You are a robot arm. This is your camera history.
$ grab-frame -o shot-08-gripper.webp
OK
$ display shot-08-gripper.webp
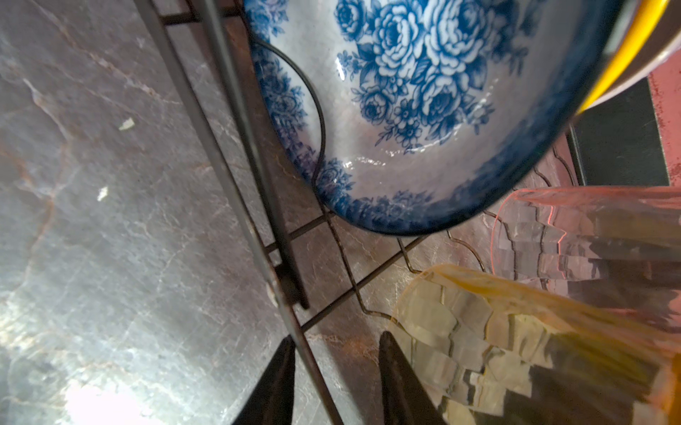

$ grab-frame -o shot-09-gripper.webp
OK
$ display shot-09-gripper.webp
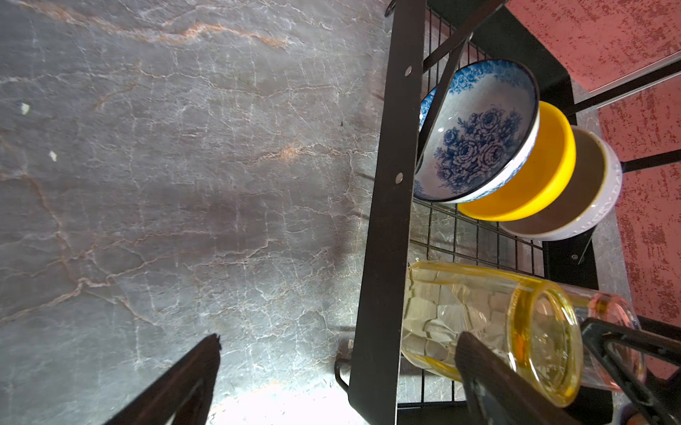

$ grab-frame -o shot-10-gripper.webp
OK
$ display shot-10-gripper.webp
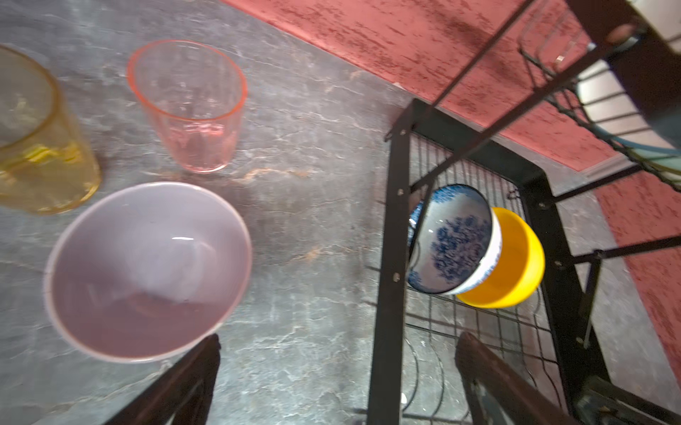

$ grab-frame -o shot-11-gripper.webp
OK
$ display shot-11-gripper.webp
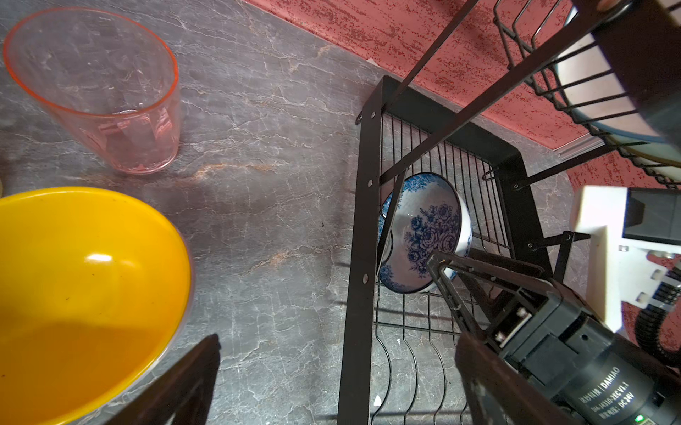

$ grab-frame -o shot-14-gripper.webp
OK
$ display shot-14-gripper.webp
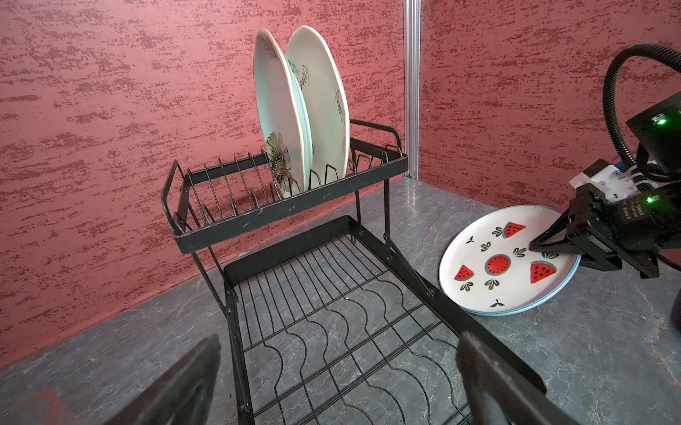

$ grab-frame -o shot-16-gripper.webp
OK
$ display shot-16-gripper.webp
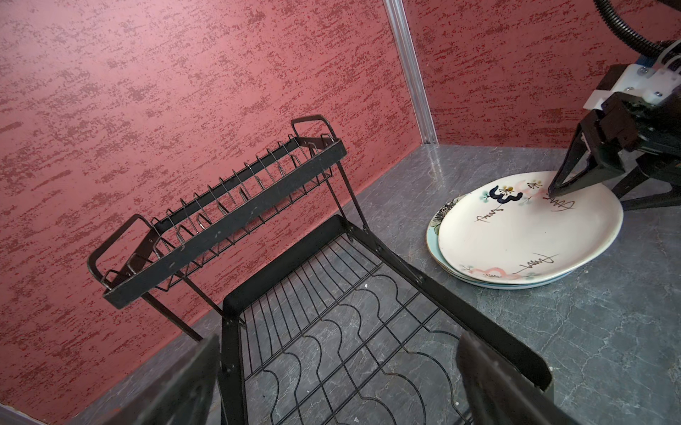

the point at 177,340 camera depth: 55.3 centimeters
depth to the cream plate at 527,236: 33.9 centimeters
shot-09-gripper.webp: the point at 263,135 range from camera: 20.0 centimeters
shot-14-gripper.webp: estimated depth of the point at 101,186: 43.6 centimeters
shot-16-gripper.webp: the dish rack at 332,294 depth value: 41.5 centimeters
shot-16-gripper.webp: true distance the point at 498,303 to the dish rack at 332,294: 24.2 centimeters
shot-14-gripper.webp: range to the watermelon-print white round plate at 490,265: 39.6 centimeters
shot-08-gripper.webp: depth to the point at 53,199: 9.2 centimeters
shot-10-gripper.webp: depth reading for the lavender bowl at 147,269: 21.1 centimeters
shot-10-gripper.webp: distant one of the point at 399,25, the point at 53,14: the point at 399,25
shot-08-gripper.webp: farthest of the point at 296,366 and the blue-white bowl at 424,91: the point at 296,366
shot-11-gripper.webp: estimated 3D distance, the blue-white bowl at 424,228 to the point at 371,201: 6.8 centimeters
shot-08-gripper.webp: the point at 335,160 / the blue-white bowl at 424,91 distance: 4.6 centimeters
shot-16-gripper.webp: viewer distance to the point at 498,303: 30.2 centimeters
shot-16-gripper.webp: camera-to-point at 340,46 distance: 61.7 centimeters
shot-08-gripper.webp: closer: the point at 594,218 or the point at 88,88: the point at 88,88
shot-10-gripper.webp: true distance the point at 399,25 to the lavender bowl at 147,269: 48.3 centimeters
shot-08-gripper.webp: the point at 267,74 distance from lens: 11.3 centimeters
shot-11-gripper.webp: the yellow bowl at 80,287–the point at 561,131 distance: 91.2 centimeters
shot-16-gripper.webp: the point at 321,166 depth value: 25.7 centimeters
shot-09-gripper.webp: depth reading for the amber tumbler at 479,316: 14.2 centimeters
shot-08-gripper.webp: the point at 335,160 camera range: 11.4 centimeters
